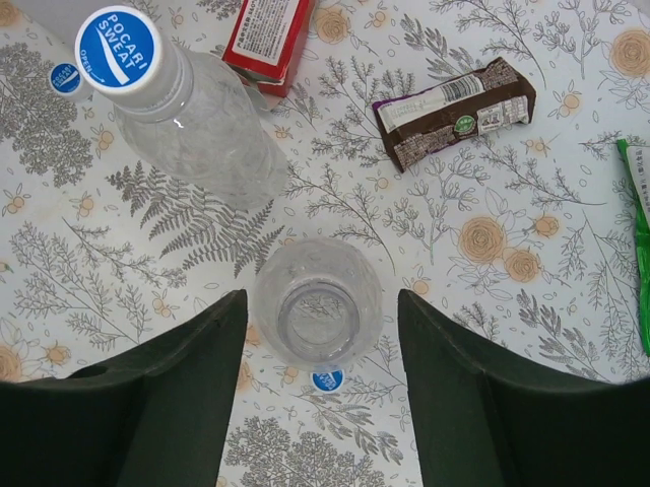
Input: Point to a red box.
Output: (269, 36)
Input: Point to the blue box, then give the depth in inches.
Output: I'd need a view that shows the blue box, and this one doesn't.
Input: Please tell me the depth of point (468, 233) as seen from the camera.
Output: Estimated at 13.3 in.
